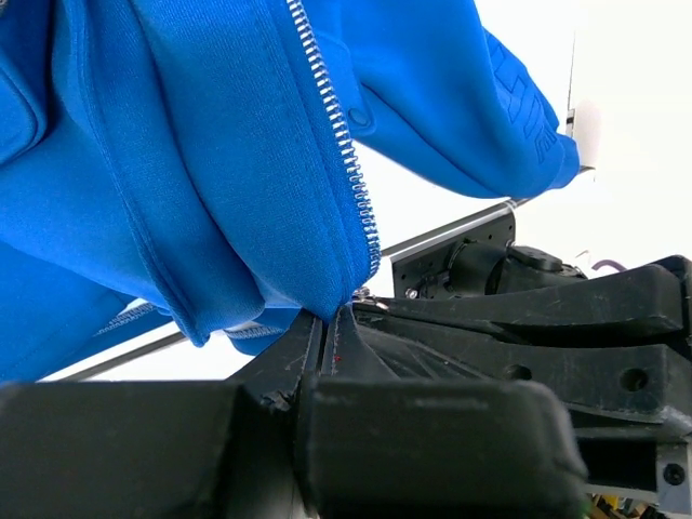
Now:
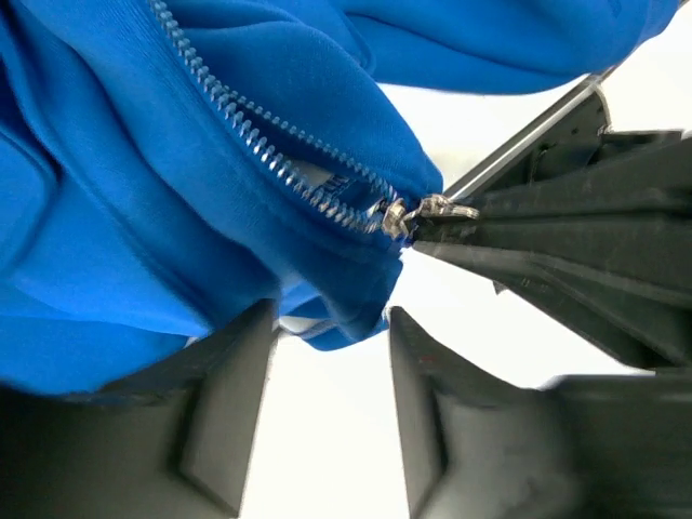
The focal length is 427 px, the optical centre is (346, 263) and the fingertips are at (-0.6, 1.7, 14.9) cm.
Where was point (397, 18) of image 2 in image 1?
[394, 101]
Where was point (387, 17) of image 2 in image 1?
[388, 98]
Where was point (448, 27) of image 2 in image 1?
[427, 123]
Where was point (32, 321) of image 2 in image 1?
out of view
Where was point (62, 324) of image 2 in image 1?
[5, 250]
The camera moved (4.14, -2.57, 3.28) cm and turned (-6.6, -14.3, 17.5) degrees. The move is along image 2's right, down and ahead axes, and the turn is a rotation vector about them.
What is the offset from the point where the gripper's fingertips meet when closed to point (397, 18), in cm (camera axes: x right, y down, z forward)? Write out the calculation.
Same point in image 1: (394, 101)
Lens distortion: small
Without the rotation = (394, 101) rotated by (6.6, 14.3, -17.5) degrees = (446, 8)
Parallax in x = 446 - 397 = 49 px
Pixels from centre = 446 - 346 = 100 px
Depth = (focal length · move right - pixels from centre · move ahead) / parallax = (427 · 4.14 - 100 · 3.28) / 49 = (1767.78 - 328) / 49 = 1439.78 / 49 = 29.4 cm
Right of the camera ≈ 3.6 cm
Down from the camera ≈ -17.1 cm
Offset = (right, down, depth) - fingertips = (3.6, -17.1, 29.4) - (-0.6, 1.7, 14.9) = (4.2, -18.8, 14.5) cm
Would the fingertips close on that exact spot? no
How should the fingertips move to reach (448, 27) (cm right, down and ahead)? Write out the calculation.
Same point in image 1: (427, 123)
Lens distortion: small
Without the rotation = (427, 123) rotated by (6.6, 14.3, -17.5) degrees = (489, 16)
Parallax in x = 489 - 448 = 41 px
Pixels from centre = 489 - 346 = 143 px
Depth = (focal length · move right - pixels from centre · move ahead) / parallax = (427 · 4.14 - 143 · 3.28) / 41 = (1767.78 - 469.04) / 41 = 1298.74 / 41 = 31.7 cm
Right of the camera ≈ 7.7 cm
Down from the camera ≈ -17.8 cm
Offset = (right, down, depth) - fingertips = (7.7, -17.8, 31.7) - (-0.6, 1.7, 14.9) = (8.3, -19.5, 16.8) cm
Would the fingertips close on that exact spot? no
